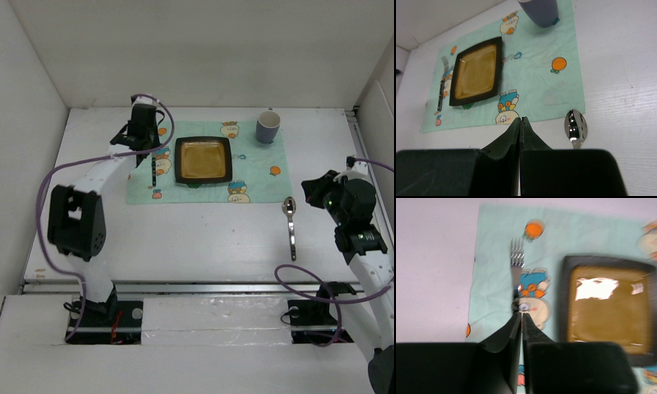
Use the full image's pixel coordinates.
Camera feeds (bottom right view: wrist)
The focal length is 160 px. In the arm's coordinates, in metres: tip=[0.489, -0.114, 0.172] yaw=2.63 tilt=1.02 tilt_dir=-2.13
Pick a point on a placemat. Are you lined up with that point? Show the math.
Placemat: pixel (494, 279)
Where the gripper would land if lowered straight down: (519, 317)
Gap right in the image ≈ -0.048 m
Gap up in the image ≈ 0.072 m
Image right, in the arm's axes = (cos(yaw), sin(yaw)) = (cos(2.63), sin(2.63)) = (-0.872, 0.490)
Image up, in the arm's axes = (-sin(yaw), cos(yaw)) = (-0.490, -0.872)
Move = gap right * image right + gap up * image up = -0.048 * (-0.872, 0.490) + 0.072 * (-0.490, -0.872) = (0.007, -0.086) m
New position = tip + move = (0.489, -0.114) + (0.007, -0.086) = (0.496, -0.200) m
Length of the move = sqrt(0.007^2 + (-0.086)^2) = 0.086 m
Lined up (within 0.02 m)? 0.086 >= 0.02, so no
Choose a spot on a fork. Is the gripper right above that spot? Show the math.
Fork: pixel (517, 257)
Where the gripper would land if lowered straight down: (519, 317)
Gap right in the image ≈ -0.004 m
Gap up in the image ≈ 0.115 m
Image right, in the arm's axes = (cos(yaw), sin(yaw)) = (cos(2.63), sin(2.63)) = (-0.872, 0.490)
Image up, in the arm's axes = (-sin(yaw), cos(yaw)) = (-0.490, -0.872)
Move = gap right * image right + gap up * image up = -0.004 * (-0.872, 0.490) + 0.115 * (-0.490, -0.872) = (-0.053, -0.102) m
New position = tip + move = (0.489, -0.114) + (-0.053, -0.102) = (0.436, -0.216) m
Length of the move = sqrt((-0.053)^2 + (-0.102)^2) = 0.115 m
Lined up (within 0.02 m)? 0.115 >= 0.02, so no
